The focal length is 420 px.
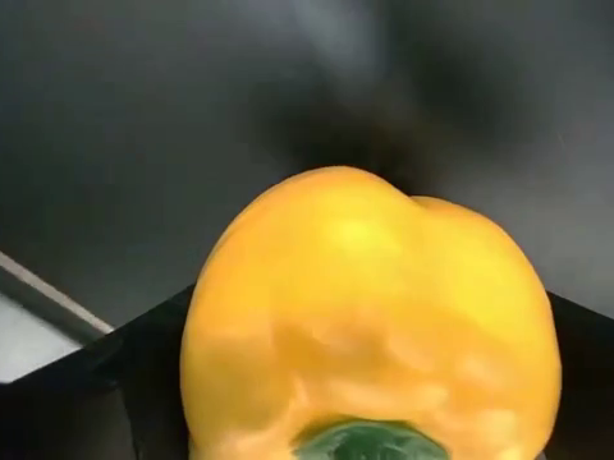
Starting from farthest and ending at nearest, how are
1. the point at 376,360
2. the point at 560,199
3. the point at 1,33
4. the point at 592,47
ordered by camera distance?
the point at 1,33 > the point at 560,199 > the point at 592,47 > the point at 376,360

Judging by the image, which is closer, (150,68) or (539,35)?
(539,35)

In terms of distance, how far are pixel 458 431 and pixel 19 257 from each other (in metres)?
0.209

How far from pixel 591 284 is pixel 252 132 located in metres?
0.137

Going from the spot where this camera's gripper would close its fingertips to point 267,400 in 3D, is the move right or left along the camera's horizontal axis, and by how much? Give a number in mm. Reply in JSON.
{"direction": "left", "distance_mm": 22}

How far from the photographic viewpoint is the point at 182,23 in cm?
14.2

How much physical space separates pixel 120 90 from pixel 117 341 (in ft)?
0.387

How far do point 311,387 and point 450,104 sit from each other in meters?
0.106

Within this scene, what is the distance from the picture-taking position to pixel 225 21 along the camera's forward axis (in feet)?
0.455

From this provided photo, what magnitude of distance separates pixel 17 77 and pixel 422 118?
0.509 ft

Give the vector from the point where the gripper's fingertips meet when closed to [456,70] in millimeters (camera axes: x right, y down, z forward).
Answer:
(31, -68, 21)

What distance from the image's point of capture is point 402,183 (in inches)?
5.80

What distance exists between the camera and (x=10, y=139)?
6.99 inches

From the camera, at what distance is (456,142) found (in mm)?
138

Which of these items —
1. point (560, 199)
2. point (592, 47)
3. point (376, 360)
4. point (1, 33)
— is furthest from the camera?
point (1, 33)

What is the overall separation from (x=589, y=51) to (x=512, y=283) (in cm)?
9.1

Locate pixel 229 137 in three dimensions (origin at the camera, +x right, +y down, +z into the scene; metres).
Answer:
(-0.029, -0.035, 0.156)

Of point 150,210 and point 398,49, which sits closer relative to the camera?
point 398,49

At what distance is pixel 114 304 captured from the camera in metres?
0.200

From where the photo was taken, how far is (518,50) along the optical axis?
0.123 meters

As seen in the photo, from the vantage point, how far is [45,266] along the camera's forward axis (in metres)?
0.198

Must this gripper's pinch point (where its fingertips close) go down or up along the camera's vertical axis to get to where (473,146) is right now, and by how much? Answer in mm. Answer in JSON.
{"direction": "up", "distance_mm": 46}

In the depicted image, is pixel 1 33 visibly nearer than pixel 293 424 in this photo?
No

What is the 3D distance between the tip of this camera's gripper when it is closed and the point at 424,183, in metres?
0.057

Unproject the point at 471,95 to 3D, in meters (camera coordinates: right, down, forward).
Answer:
(0.053, -0.044, 0.131)

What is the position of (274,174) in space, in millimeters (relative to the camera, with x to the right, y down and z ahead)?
(-12, -21, 158)

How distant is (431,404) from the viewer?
6.4cm
